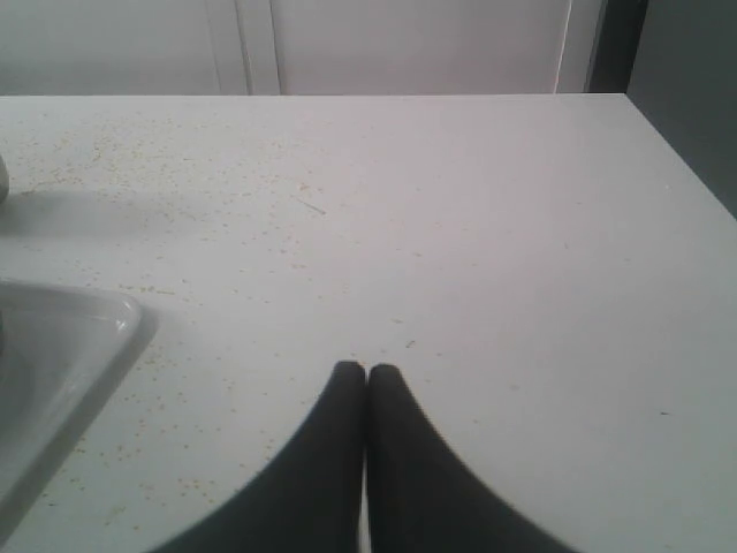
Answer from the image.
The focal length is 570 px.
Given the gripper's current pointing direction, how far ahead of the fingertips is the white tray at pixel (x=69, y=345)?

21.8 cm

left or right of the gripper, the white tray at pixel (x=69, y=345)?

Left

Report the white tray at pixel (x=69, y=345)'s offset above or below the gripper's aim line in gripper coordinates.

Down 11.0 cm

